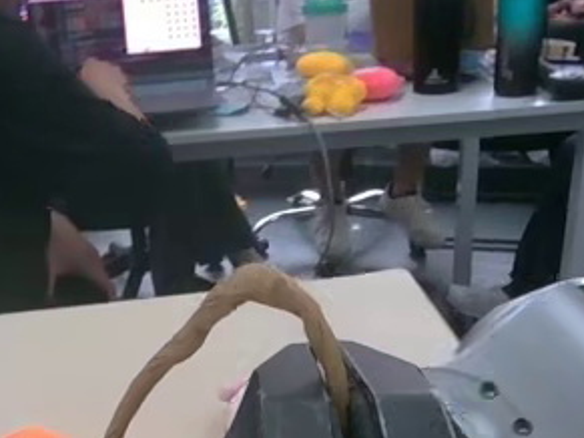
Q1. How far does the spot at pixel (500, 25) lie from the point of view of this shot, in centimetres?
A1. roughly 127.1 centimetres

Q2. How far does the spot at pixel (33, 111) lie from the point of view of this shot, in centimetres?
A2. roughly 90.1 centimetres

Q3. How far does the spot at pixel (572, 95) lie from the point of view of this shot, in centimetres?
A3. roughly 124.9 centimetres

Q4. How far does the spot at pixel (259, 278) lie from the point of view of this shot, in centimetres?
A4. roughly 9.4 centimetres

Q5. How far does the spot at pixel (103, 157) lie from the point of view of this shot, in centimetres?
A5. roughly 95.5 centimetres

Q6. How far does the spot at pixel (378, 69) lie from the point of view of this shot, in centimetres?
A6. roughly 137.5 centimetres

